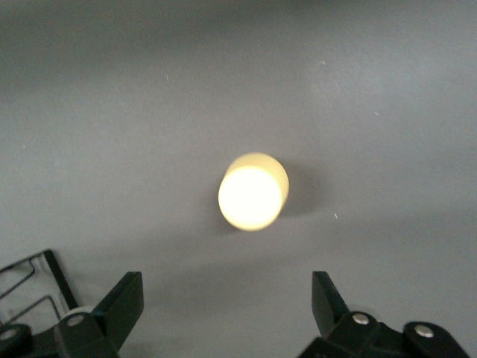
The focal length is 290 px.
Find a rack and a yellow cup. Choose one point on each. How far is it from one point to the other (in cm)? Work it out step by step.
Rack: at (33, 280), depth ≈ 37.6 cm
Yellow cup: at (250, 193), depth ≈ 25.4 cm
Offset across the image ≈ 30.7 cm
Depth offset = 37.6 − 25.4 = 12.2 cm
Straight-line distance = √(offset across the image² + depth offset²) = √(30.7² + 12.2²) = 33.0 cm
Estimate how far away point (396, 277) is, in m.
0.33
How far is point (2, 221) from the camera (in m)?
0.37
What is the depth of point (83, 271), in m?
0.37
